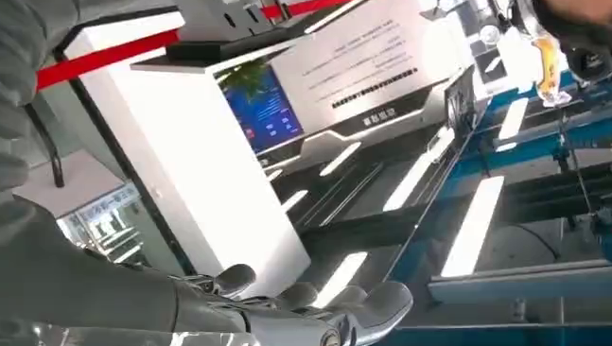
Along the camera's optical axis, how much farther is the point at column 421, row 334 than the point at column 556, row 55? (Unit: feet)
1.5

Depth estimate for the point at column 96, row 194, please. (Unit: feet)
4.0

Give me the direct distance from the point at column 202, row 46 to the point at column 533, row 307. (Unit: feet)
5.8

The point at column 533, row 307 nearer to the lens than the point at column 202, row 46? Return a boolean.
False

